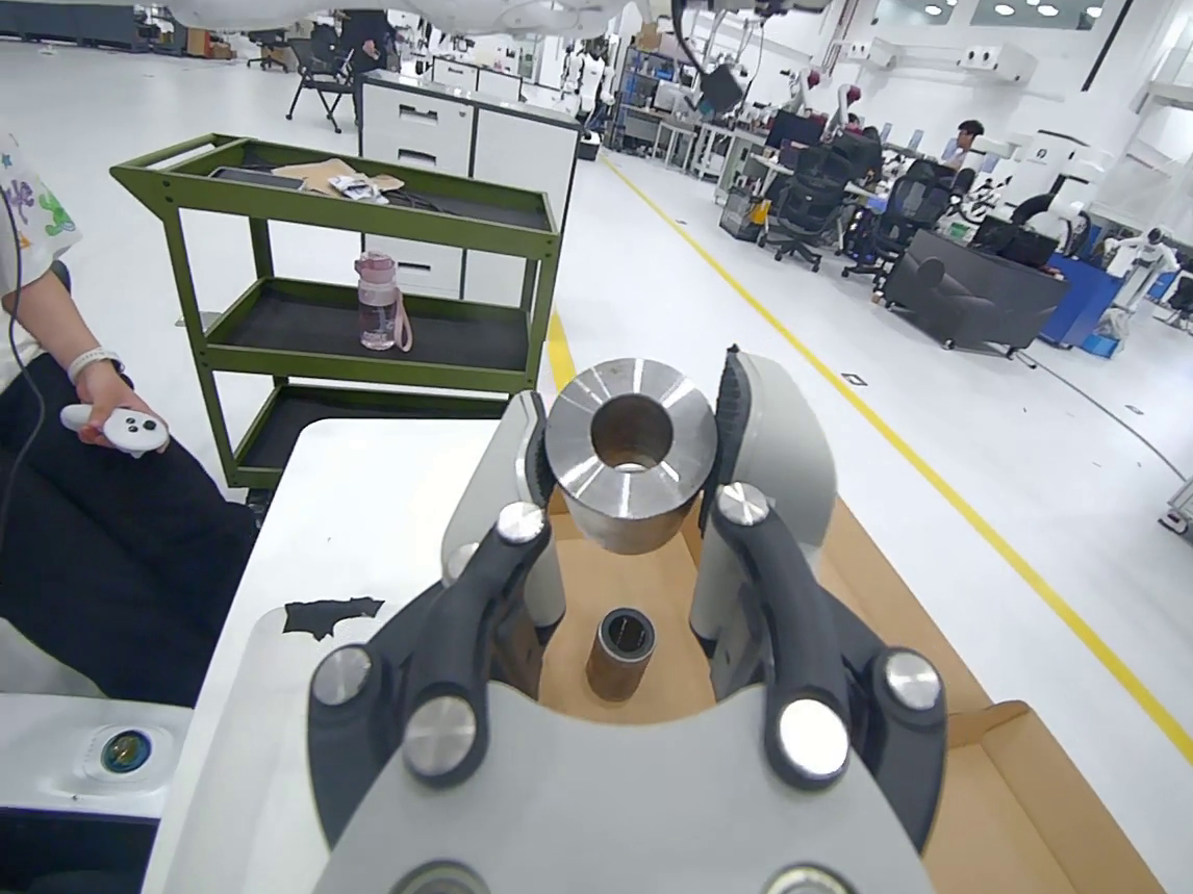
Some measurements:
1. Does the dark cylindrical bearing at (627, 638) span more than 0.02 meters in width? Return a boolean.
true
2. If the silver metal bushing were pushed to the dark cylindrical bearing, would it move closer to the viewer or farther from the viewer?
farther
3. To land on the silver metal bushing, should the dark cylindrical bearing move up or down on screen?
up
